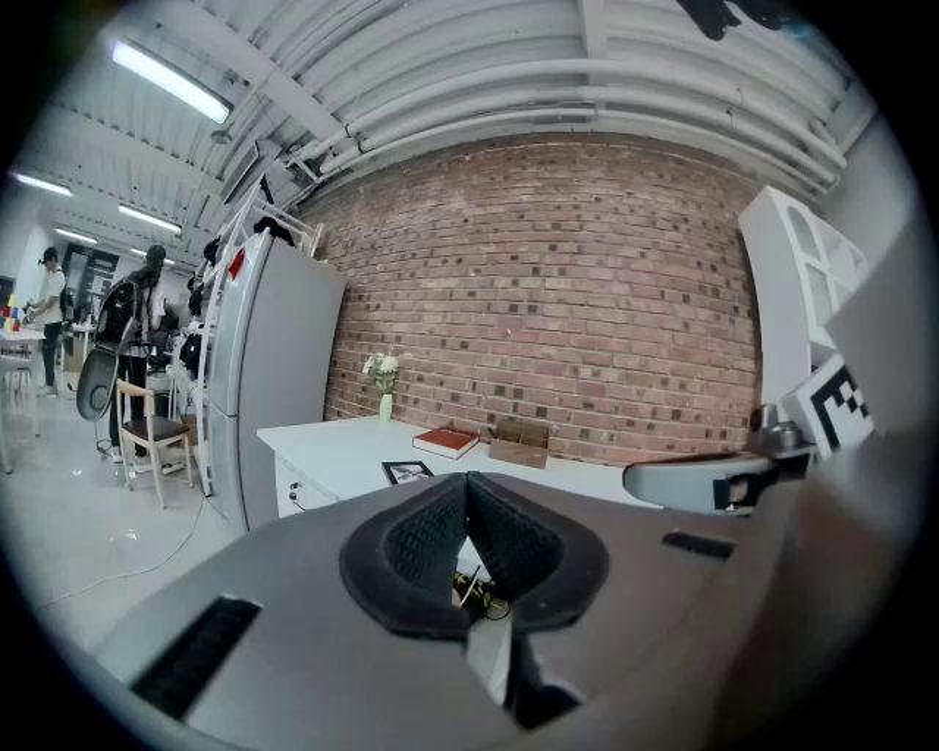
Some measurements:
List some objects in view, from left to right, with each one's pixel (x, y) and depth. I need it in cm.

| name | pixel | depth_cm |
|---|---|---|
| white flower | [389, 364] | 96.9 |
| red book | [446, 442] | 72.4 |
| brown box | [524, 443] | 74.4 |

